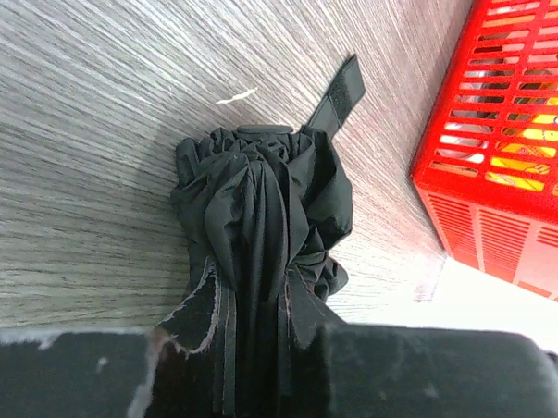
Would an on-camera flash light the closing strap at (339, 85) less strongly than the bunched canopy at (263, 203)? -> yes
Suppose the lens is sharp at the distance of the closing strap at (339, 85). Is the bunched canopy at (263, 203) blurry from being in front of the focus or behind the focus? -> in front of the focus
